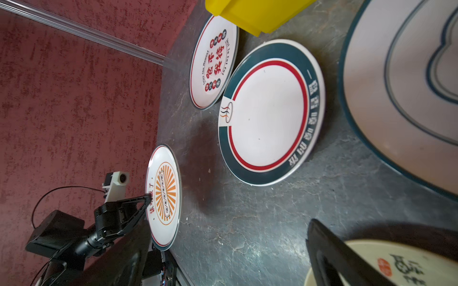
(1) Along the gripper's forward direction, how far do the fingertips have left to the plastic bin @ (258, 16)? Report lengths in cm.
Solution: 18.5cm.
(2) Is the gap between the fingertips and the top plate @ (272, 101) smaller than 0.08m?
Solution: No.
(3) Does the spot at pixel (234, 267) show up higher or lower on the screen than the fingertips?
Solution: Lower.
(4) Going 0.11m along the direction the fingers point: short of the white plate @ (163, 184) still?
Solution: Yes.
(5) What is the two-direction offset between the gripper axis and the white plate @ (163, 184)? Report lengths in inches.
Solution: Left by 4.9in, down by 5.3in.
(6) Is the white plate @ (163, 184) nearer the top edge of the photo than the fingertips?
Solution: Yes.
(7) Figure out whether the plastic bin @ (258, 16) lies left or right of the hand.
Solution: Right.
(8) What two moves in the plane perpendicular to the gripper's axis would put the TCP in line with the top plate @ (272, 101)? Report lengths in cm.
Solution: Right by 6.5cm, up by 3.3cm.
